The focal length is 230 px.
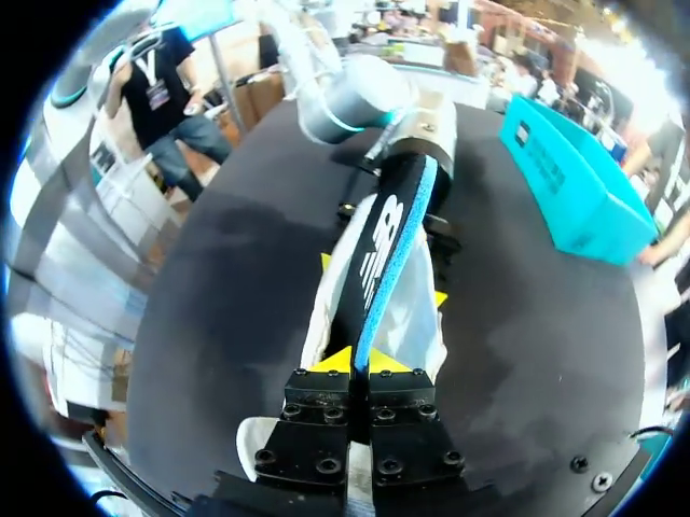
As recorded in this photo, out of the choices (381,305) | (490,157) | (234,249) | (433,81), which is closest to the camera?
(381,305)

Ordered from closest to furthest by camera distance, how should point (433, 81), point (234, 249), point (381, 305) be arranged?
1. point (381, 305)
2. point (234, 249)
3. point (433, 81)

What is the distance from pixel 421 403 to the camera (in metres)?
0.07

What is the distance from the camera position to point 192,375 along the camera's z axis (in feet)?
0.63

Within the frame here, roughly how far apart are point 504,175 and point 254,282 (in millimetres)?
467

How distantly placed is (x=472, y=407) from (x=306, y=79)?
1.663ft

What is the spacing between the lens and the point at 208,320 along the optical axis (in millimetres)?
228

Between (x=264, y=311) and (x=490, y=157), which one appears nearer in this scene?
(x=264, y=311)

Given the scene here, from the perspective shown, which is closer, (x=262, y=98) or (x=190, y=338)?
(x=190, y=338)

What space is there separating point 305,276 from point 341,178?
0.18 metres

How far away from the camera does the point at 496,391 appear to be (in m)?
0.18

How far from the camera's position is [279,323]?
0.750ft

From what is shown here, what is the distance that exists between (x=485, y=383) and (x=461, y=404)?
3.4 centimetres

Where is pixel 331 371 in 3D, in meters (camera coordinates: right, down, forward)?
(-0.012, 0.046, 0.090)

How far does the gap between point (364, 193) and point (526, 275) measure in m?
0.26

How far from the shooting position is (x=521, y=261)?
0.26 meters

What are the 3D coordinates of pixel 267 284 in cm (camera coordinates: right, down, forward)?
(-10.9, 2.4, 25.2)

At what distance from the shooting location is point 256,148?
41.5cm

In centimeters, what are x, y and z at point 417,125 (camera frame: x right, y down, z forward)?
(7.4, -18.0, 24.7)

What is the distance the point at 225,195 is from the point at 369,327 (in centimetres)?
37.3

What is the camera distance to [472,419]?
6.73 inches

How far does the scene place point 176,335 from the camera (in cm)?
21.5

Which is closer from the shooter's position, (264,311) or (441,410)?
(441,410)
